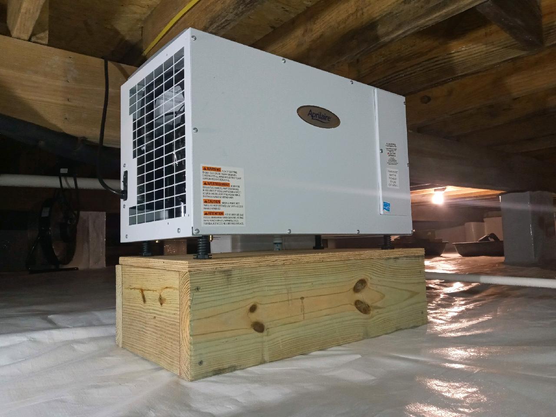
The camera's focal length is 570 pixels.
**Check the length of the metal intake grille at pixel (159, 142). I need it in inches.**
My estimate is 11.0 in.

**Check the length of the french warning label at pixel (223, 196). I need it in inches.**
My estimate is 3.8 in.

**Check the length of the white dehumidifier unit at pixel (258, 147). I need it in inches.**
My estimate is 20.1 in.

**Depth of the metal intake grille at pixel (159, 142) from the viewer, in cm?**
The camera is 98.6 cm from the metal intake grille at pixel (159, 142).

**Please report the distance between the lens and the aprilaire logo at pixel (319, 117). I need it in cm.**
107.8 cm or so.

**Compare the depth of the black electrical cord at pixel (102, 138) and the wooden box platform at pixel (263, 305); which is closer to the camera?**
The wooden box platform is closer.

